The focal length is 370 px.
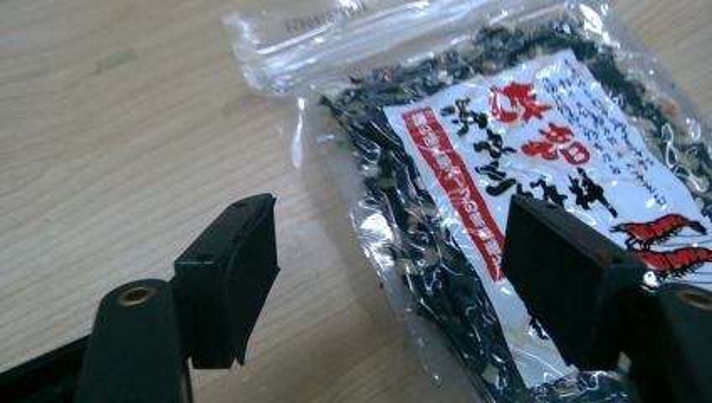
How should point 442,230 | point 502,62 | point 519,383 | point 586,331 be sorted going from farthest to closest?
point 502,62 → point 442,230 → point 519,383 → point 586,331

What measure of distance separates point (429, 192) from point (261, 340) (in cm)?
8.7

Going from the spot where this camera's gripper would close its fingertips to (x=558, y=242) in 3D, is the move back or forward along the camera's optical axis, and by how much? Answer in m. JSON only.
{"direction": "back", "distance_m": 0.033}

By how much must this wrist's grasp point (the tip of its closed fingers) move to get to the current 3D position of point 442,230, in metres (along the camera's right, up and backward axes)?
(0.025, -0.004, -0.032)

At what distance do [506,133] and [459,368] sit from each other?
10.0 cm

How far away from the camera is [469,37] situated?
185 mm

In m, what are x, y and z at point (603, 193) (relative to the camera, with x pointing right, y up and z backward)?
(0.102, 0.003, -0.149)

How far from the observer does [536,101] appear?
6.59 inches

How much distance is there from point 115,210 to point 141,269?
0.097ft

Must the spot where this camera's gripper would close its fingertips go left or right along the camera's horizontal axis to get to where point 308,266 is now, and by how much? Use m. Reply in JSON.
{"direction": "left", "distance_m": 0.028}

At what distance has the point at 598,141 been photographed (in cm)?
15.9

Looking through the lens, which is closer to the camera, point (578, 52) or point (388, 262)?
point (388, 262)

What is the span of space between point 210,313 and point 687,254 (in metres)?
0.170

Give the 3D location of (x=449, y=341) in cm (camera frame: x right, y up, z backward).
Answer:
(3.3, -5.0, -13.1)

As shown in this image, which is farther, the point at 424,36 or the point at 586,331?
the point at 424,36

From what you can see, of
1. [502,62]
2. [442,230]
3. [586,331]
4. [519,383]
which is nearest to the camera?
[586,331]

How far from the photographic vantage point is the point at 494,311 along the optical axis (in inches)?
5.22

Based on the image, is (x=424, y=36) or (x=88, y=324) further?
(x=424, y=36)

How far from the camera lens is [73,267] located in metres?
0.141

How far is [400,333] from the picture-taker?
13.2 centimetres

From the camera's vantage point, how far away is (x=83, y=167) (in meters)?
0.157

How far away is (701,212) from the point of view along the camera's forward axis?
0.473 ft

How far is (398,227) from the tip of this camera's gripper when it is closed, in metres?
0.034

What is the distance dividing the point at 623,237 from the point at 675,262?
20 millimetres

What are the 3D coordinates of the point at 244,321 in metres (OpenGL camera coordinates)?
(-0.024, -0.025, -0.077)

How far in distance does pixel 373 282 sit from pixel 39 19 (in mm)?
218

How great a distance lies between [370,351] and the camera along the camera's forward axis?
13.0 cm
